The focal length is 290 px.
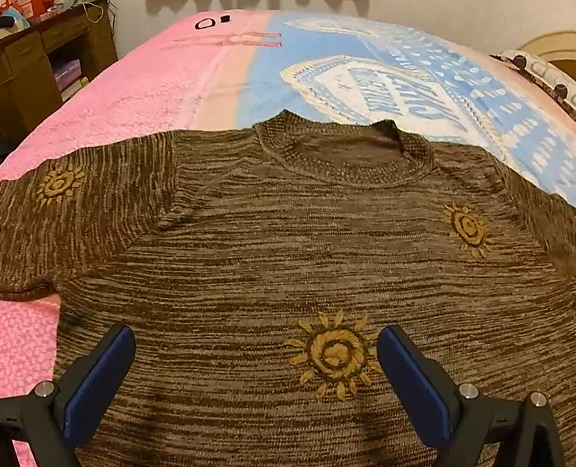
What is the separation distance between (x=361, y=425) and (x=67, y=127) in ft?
1.376

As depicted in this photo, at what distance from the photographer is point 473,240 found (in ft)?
0.656

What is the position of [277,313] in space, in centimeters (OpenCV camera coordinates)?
(-0.5, 4.4, 15.6)

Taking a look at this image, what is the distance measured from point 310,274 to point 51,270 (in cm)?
17.4

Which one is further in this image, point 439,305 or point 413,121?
point 413,121

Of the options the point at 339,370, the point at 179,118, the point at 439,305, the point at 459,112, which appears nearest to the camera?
the point at 339,370

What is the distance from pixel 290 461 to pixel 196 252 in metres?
0.133

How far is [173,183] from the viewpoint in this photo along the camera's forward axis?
211 mm

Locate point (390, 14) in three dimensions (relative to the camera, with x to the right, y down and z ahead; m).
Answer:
(0.753, -1.499, 1.514)

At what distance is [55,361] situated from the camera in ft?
0.379

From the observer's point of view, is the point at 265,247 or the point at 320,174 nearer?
the point at 265,247

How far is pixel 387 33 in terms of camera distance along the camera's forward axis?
2.489 feet

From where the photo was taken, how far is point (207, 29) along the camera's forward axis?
0.638m

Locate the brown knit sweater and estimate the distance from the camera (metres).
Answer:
(276, 258), 0.180 metres

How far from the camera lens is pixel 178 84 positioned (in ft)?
1.108

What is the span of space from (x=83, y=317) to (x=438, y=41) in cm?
126.6

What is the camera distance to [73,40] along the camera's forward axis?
44.65 inches

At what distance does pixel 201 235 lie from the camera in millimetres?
185
